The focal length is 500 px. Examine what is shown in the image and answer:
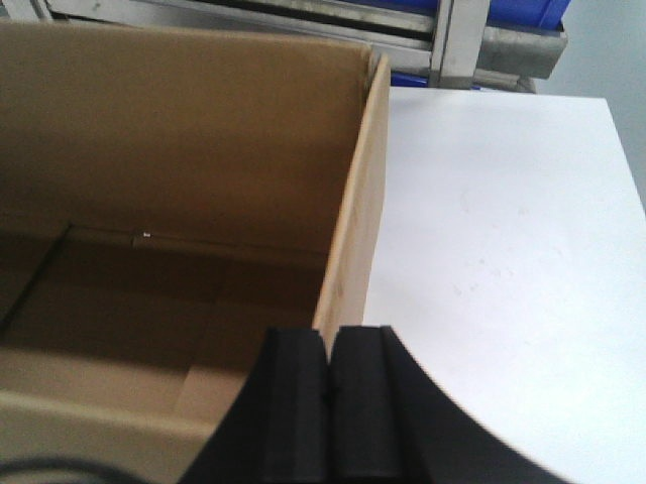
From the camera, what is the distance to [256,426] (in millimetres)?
80

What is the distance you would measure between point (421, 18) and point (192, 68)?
0.46 meters

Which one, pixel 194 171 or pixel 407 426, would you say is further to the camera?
pixel 194 171

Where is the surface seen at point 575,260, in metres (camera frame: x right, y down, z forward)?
(0.267, 0.039, 0.534)

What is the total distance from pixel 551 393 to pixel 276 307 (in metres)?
0.26

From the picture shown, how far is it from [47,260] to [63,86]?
0.21 metres

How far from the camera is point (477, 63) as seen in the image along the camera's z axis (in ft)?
2.53

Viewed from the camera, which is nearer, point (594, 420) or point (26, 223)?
point (594, 420)

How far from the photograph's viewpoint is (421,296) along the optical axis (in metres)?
0.51

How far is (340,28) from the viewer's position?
2.440ft

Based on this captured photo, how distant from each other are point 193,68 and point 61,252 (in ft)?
0.94

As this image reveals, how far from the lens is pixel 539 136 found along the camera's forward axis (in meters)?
0.66

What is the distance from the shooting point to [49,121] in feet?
1.42

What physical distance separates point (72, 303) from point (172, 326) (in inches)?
4.23

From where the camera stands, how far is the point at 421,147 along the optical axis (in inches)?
25.86

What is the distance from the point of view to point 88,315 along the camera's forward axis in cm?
48.6

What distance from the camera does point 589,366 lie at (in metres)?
0.46

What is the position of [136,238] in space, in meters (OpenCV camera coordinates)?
(-0.197, 0.016, 0.538)

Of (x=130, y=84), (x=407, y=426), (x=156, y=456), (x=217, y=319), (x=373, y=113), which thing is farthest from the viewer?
(x=217, y=319)

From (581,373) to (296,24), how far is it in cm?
58.6

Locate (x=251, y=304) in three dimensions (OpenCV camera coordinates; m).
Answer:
(-0.068, 0.077, 0.483)

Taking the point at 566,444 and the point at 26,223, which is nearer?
the point at 566,444

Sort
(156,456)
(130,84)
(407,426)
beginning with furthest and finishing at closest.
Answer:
1. (130,84)
2. (156,456)
3. (407,426)
